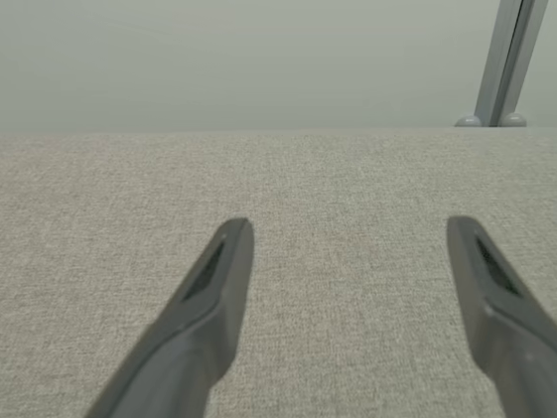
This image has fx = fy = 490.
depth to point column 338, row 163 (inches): 12.7
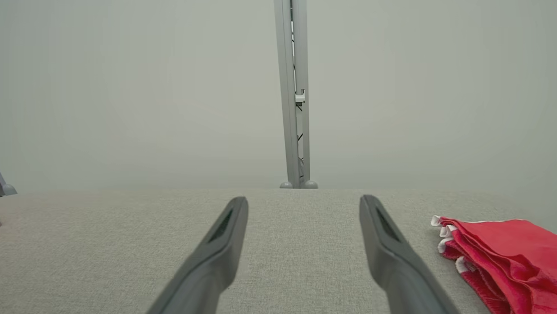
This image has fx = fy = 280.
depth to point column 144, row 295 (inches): 11.5
